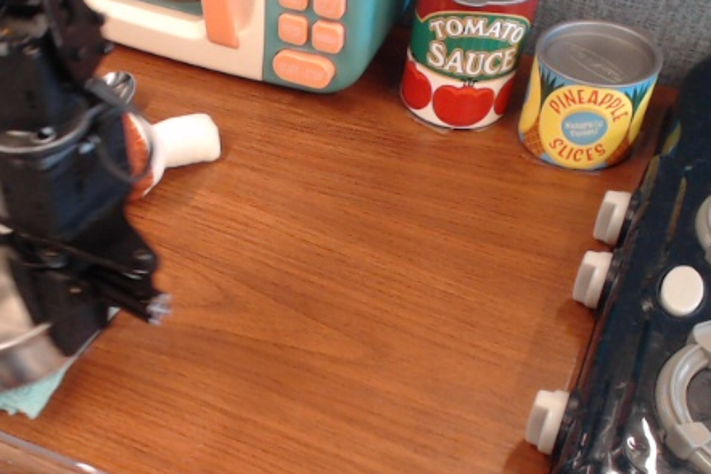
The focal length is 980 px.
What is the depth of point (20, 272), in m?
0.392
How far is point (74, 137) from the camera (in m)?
0.341
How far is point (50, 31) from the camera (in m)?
0.308
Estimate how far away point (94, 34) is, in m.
0.338
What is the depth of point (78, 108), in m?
0.351
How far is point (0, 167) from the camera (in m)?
0.357
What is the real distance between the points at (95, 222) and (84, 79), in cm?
6.2
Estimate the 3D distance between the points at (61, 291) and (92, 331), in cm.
3.7
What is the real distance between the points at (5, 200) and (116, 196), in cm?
4.2
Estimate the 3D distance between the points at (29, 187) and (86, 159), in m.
0.023
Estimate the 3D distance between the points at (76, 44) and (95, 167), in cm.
5.5
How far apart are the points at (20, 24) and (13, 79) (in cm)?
2.0
